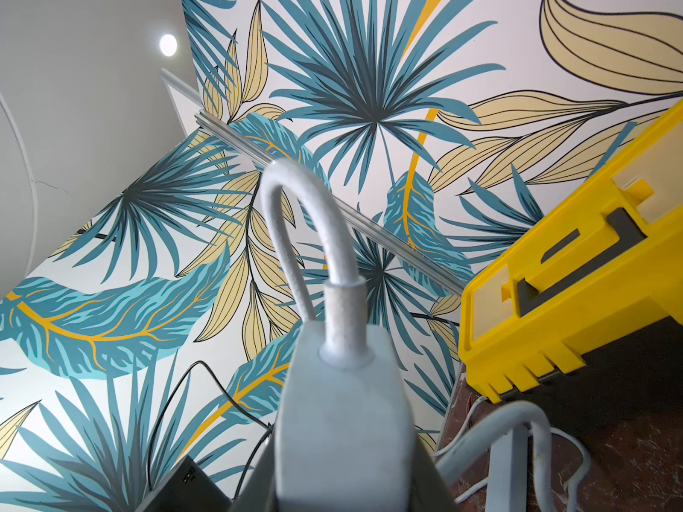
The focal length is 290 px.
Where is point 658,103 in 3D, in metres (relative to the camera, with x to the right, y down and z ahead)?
(0.397, -0.178, 0.356)

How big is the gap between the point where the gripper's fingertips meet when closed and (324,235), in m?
0.061

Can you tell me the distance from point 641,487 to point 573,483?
59 mm

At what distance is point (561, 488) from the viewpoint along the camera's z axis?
370 mm

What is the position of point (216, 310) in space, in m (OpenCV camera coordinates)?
(-0.298, 0.121, 0.687)

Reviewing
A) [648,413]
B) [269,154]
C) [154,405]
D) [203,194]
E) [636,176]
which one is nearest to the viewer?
[636,176]

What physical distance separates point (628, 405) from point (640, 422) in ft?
0.099

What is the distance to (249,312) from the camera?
704 mm

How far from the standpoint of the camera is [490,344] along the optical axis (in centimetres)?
34.5

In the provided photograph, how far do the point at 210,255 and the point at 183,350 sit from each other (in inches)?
8.51

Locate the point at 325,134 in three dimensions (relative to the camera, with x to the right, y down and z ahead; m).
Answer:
(-0.037, -0.270, 0.679)

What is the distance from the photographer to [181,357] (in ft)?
2.092

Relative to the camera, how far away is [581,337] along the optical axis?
10.92 inches

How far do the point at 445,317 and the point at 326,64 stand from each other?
666 mm

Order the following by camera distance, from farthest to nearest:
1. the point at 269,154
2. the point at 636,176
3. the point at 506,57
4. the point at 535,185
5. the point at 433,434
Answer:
the point at 269,154 > the point at 433,434 > the point at 535,185 > the point at 506,57 > the point at 636,176

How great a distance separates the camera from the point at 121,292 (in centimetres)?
64.9

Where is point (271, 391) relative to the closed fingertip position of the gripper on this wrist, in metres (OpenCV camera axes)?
(-0.161, 0.238, 0.564)

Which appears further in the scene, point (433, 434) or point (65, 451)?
point (433, 434)

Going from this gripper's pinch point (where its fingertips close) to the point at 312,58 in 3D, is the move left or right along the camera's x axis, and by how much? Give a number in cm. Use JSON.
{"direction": "left", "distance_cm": 5.7}

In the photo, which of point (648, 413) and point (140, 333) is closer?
point (648, 413)

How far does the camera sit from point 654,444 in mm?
309

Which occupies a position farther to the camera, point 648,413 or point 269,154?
point 269,154

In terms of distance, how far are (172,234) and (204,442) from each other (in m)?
0.451

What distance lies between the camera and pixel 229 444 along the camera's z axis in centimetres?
61.0

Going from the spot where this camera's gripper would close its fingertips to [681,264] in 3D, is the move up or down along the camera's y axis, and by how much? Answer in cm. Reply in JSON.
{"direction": "up", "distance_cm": 4.3}

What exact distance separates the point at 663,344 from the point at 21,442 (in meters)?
0.945

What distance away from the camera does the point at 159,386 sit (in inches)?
24.06
